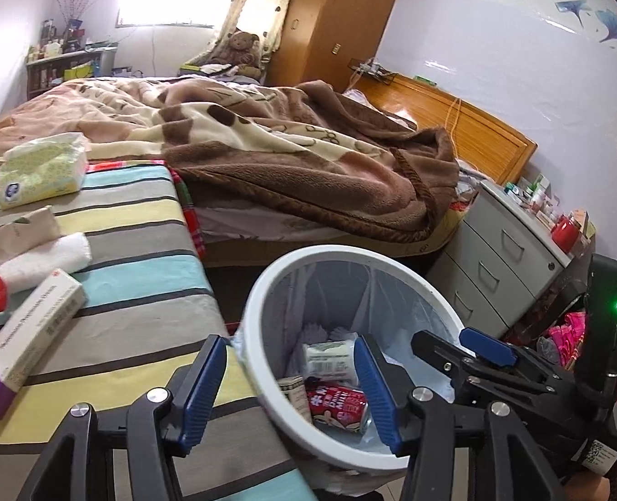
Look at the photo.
Point column 211, row 157 appears at a camera distance of 0.55 m.
The distance of the striped table located at column 122, row 276 from point column 138, row 117 is about 0.68 m.
Seen from the camera, the grey drawer cabinet located at column 504, row 262 lies further off than the striped table located at column 122, row 276 by about 0.53 m.
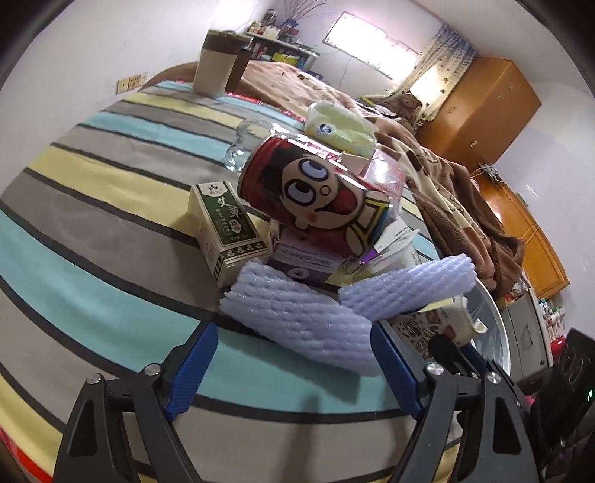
The lilac foam sleeve located at column 298, row 320 appears at a camera distance of 0.12 m.
The distance of point column 148, row 199 from point column 463, row 272 is about 0.25 m.
Seen from the camera, point column 463, row 272 lies further off than the red cartoon can located at column 309, row 190 by about 0.02 m.
